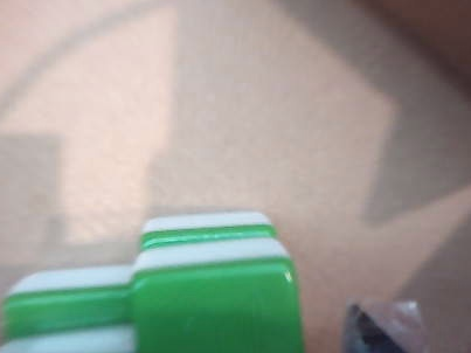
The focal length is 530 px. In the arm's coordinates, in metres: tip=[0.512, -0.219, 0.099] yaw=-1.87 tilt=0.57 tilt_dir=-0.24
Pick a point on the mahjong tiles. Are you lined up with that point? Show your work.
Mahjong tiles: pixel (191, 310)
Going straight down, the gripper lands at: (136, 322)
Gap right in the picture ~ 0.010 m
Gap up in the picture ~ 0.002 m
Picture right, in the arm's axes = (cos(yaw), sin(yaw)) = (cos(-1.87), sin(-1.87)) = (-0.295, -0.956)
Picture up, in the arm's axes = (-sin(yaw), cos(yaw)) = (0.956, -0.295)
Move = gap right * picture right + gap up * picture up = 0.010 * (-0.295, -0.956) + 0.002 * (0.956, -0.295) = (-0.001, -0.010) m
New position = tip + move = (0.512, -0.219) + (-0.001, -0.010) = (0.511, -0.229) m
Distance to move = sqrt((-0.001)**2 + (-0.010)**2) = 0.010 m
Lined up (within 0.02 m)? 0.010 < 0.02, so yes
